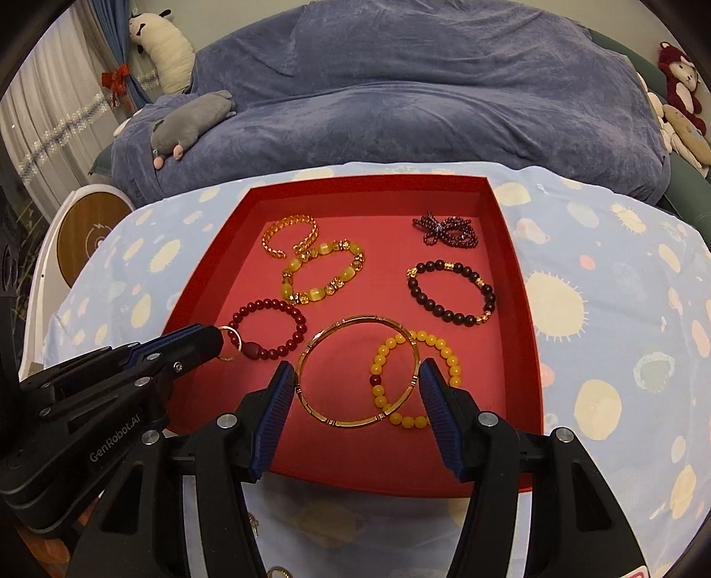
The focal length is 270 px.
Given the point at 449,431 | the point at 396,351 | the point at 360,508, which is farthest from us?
the point at 396,351

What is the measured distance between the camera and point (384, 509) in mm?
124

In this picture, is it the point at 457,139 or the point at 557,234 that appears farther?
the point at 457,139

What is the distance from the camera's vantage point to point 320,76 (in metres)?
0.857

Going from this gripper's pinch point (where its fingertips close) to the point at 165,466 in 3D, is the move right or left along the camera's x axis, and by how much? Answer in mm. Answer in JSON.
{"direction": "left", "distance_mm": 56}

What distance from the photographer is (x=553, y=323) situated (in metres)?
0.172

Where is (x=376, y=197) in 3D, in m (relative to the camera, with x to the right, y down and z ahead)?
(0.019, -0.099, 0.254)

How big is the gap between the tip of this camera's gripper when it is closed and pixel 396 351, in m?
0.060

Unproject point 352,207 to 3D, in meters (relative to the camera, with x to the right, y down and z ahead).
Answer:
(-0.005, -0.093, 0.269)

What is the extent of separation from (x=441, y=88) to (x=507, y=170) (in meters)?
0.662

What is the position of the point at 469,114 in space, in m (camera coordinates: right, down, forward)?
(0.308, -0.503, 0.582)

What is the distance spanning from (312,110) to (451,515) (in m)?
0.978

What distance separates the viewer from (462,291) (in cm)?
20.3

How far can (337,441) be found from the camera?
6.05 inches

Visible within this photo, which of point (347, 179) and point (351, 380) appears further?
point (347, 179)

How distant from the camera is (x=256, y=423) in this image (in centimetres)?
7.7

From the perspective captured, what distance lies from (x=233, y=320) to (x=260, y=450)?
0.556 ft

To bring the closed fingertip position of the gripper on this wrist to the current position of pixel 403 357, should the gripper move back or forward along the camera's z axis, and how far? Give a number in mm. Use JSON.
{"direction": "forward", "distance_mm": 52}

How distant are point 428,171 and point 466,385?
0.855ft

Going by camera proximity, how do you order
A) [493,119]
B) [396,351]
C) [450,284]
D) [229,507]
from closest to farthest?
[229,507] → [396,351] → [450,284] → [493,119]

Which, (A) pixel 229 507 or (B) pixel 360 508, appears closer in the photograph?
(A) pixel 229 507

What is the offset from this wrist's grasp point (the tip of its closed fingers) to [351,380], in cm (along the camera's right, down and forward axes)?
(-0.5, 1.7, 4.8)

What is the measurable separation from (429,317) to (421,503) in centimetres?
12.8

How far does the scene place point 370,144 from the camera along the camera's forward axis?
2.205 ft

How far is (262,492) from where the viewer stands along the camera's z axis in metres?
0.137

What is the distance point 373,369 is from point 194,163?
1006mm

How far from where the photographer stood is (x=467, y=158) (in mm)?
639
